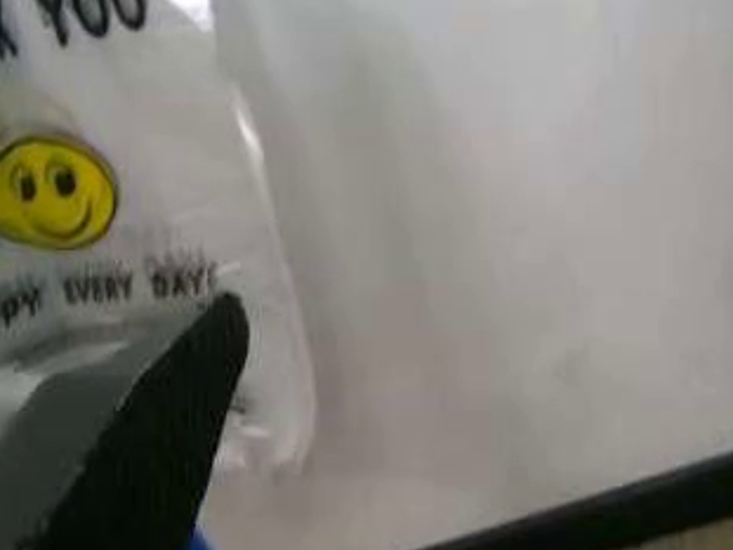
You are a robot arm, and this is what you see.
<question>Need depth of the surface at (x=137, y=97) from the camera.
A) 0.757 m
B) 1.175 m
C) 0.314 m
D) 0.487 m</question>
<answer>D</answer>
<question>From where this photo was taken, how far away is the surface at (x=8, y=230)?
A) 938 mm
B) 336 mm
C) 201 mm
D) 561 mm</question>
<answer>D</answer>
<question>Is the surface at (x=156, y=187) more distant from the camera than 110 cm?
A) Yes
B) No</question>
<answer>B</answer>
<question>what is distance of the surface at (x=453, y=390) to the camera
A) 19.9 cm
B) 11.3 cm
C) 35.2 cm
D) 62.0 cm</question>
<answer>D</answer>
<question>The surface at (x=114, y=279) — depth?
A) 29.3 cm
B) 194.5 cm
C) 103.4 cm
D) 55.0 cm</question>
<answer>D</answer>
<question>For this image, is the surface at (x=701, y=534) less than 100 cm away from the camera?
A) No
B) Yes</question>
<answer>B</answer>
